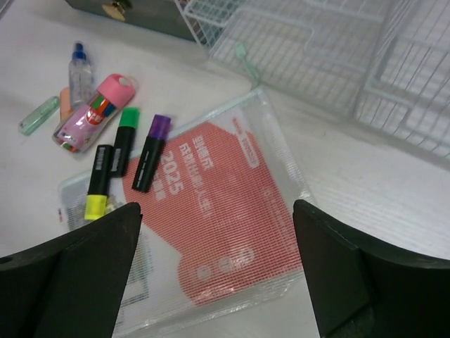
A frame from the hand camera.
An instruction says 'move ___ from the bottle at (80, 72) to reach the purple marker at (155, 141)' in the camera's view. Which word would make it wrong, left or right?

Left

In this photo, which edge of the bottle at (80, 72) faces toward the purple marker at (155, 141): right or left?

Right

